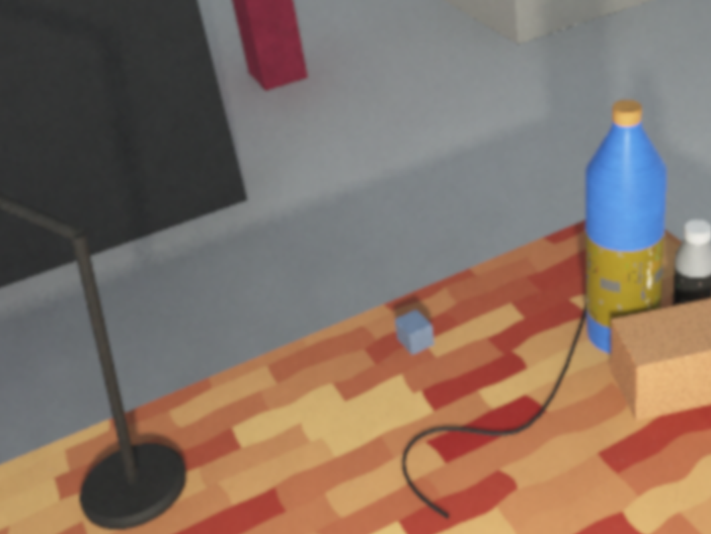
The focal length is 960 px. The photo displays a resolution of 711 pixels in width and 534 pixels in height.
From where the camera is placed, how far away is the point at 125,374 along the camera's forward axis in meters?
2.179

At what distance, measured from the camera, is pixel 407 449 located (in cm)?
105.8

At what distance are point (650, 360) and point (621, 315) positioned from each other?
10.2 centimetres

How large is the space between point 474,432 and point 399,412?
3.75 inches

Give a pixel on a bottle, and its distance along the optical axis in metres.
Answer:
(623,224), 1.014 metres

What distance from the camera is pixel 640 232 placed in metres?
1.019

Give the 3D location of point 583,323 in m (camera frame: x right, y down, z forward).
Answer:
(0.284, 0.071, 1.180)

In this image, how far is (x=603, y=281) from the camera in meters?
1.075

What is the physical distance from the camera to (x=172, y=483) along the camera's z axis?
3.467 ft

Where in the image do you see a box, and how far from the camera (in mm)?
[678,358], 995 mm

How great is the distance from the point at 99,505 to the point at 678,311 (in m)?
0.658

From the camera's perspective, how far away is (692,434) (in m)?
1.014

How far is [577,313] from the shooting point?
119.9 cm

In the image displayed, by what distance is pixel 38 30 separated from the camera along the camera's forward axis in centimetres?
223.8

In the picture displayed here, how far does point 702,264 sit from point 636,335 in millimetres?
134

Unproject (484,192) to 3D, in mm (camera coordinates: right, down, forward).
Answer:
(347, -198, 2552)
